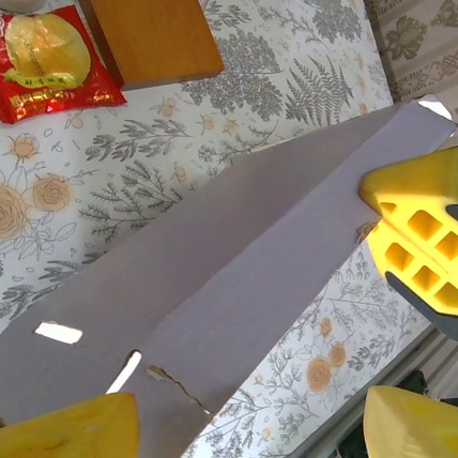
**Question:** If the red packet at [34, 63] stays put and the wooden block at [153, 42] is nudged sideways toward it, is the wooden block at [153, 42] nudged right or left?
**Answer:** left

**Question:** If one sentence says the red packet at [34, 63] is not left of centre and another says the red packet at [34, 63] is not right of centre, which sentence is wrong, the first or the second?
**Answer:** the first

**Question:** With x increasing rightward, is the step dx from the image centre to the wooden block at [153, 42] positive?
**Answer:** no

